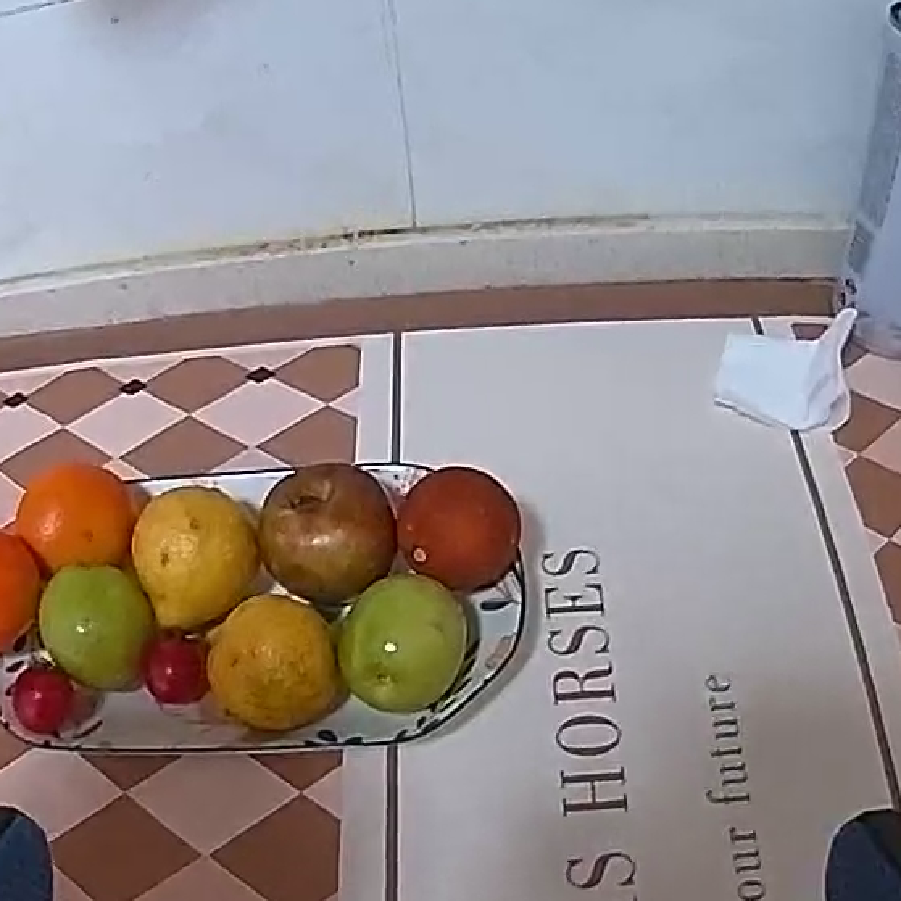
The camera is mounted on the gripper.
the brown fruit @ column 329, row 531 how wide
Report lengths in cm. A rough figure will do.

Roughly 6 cm.

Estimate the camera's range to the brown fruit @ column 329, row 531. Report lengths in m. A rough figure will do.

Roughly 0.44 m.

